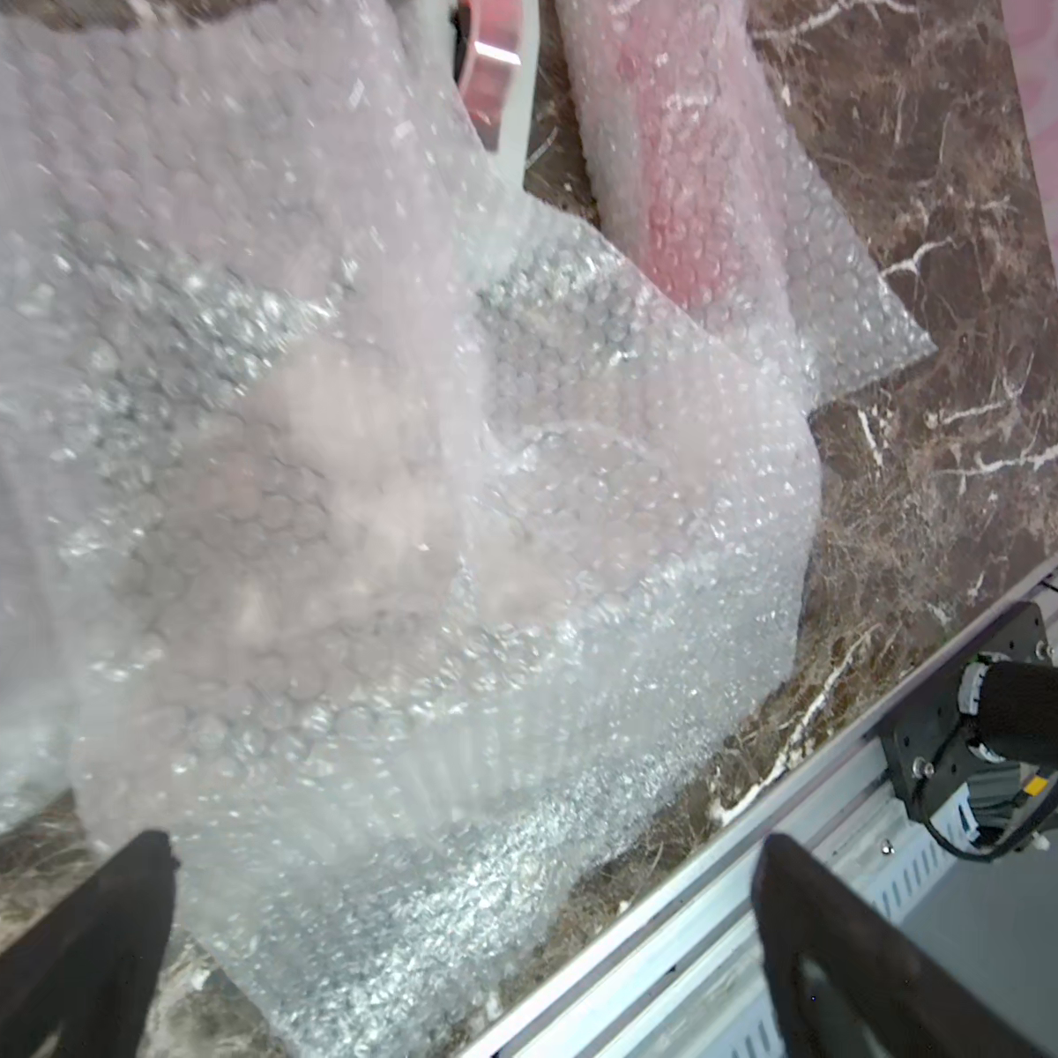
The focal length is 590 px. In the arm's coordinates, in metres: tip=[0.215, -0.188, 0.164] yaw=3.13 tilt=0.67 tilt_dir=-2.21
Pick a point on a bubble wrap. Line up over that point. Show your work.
Bubble wrap: at (718, 207)
Where the gripper would land: (297, 685)
Gap right in the image ≈ 0.168 m
Gap up in the image ≈ 0.190 m
Image right, in the arm's axes = (cos(yaw), sin(yaw)) = (cos(3.13), sin(3.13)) = (-1.000, 0.012)
Image up, in the arm's axes = (-sin(yaw), cos(yaw)) = (-0.012, -1.000)
Move = gap right · image right + gap up · image up = 0.168 · (-1.000, 0.012) + 0.190 · (-0.012, -1.000) = (-0.170, -0.188) m
Goal = tip + move = (0.215, -0.188) + (-0.170, -0.188) = (0.045, -0.376) m
Distance to move = √((-0.170)² + (-0.188)²) = 0.253 m
Lined up before moving (within 0.02 m)? 0.253 ≥ 0.02, so no
